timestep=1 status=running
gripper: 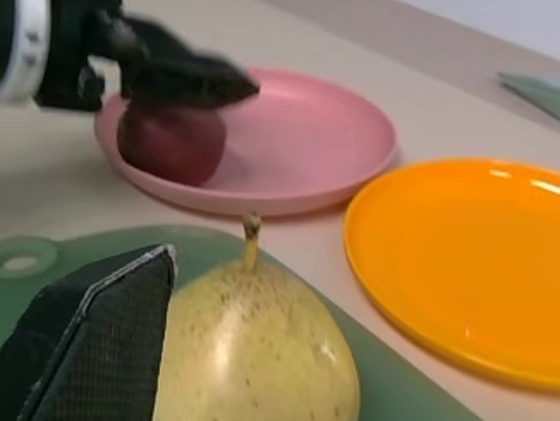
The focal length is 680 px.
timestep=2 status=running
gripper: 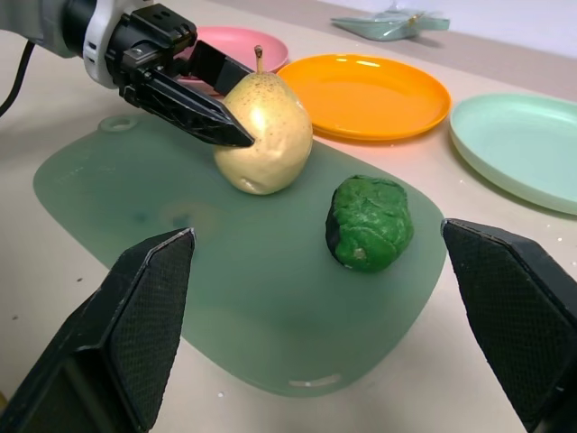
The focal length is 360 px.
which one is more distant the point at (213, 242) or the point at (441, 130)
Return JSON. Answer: {"estimate": "point at (441, 130)"}
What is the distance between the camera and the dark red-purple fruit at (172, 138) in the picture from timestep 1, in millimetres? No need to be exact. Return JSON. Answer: {"estimate_mm": 384}
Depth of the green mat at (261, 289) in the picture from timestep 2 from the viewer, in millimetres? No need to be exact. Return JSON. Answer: {"estimate_mm": 215}
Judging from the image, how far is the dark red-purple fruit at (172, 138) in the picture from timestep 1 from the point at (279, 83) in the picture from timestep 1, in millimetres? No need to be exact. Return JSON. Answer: {"estimate_mm": 169}
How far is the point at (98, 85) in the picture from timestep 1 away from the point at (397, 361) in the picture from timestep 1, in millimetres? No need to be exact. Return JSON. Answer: {"estimate_mm": 201}
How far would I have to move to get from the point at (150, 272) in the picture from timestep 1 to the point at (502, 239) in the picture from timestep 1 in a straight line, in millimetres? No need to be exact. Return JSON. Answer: {"estimate_mm": 326}
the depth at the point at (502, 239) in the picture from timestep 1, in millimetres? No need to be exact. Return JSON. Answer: {"estimate_mm": 384}
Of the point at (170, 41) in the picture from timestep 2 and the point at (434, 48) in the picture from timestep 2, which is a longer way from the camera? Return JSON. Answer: {"estimate": "point at (434, 48) in the picture from timestep 2"}
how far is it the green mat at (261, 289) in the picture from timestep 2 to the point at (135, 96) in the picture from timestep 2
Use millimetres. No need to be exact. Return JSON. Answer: {"estimate_mm": 147}
